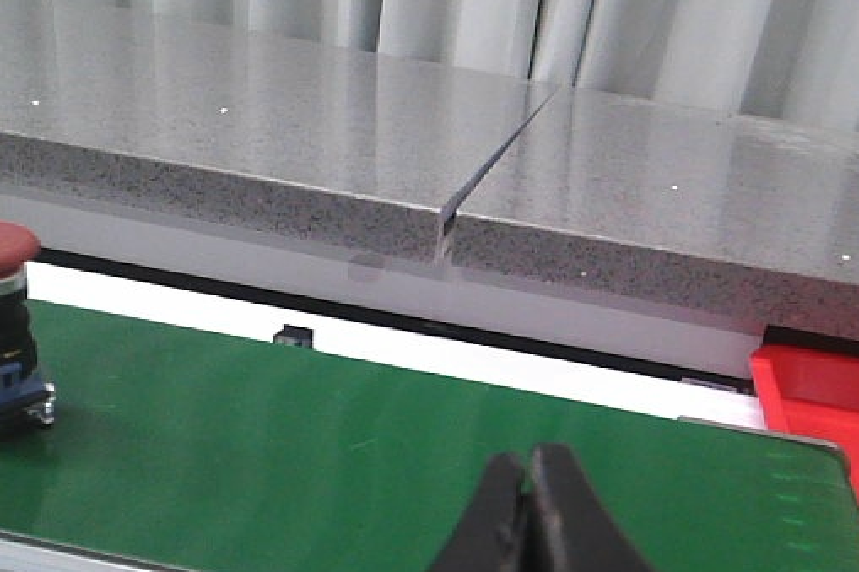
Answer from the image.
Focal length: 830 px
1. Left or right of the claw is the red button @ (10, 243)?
Left.
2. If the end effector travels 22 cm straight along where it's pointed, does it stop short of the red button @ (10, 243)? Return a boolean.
False
